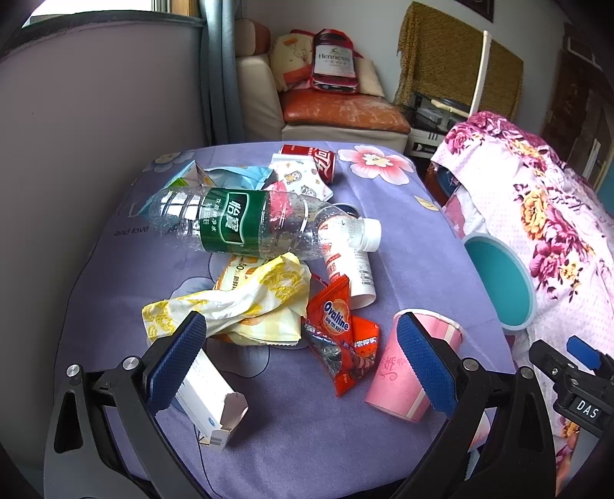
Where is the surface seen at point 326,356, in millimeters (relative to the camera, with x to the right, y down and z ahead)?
(20, 83, 171)

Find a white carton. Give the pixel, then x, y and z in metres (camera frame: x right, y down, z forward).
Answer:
(211, 399), at (-0.063, 0.106, 0.134)

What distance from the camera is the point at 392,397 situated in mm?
144

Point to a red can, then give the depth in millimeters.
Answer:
(322, 161), 354 millimeters

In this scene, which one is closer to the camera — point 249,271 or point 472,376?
point 472,376

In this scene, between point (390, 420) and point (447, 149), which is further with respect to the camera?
point (447, 149)

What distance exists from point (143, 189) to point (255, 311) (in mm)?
383

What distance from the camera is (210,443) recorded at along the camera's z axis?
12.3 cm

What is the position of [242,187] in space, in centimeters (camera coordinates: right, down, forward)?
(-8.1, -8.8, 31.7)

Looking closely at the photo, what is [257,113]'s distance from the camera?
35.90 inches

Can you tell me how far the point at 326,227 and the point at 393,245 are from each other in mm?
137

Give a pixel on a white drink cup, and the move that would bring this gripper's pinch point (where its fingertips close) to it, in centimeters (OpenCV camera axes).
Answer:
(349,269), offset (4.8, -1.6, 9.5)

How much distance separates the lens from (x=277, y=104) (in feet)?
2.990

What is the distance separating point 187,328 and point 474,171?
78.6cm

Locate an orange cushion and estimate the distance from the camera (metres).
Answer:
(341, 111), 0.965 metres

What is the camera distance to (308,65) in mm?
1046

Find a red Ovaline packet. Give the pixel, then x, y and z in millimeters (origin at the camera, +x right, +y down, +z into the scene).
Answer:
[341,334], at (36, 74, 195)

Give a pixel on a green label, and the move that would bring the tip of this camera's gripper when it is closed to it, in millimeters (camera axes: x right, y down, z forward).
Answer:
(245,224), offset (-46, -56, 63)

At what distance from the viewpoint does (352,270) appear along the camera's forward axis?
0.225m

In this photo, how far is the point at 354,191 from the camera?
0.375 m

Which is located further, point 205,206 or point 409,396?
point 205,206

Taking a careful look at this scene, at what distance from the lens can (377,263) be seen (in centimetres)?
28.6

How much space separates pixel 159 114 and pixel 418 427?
0.879 m
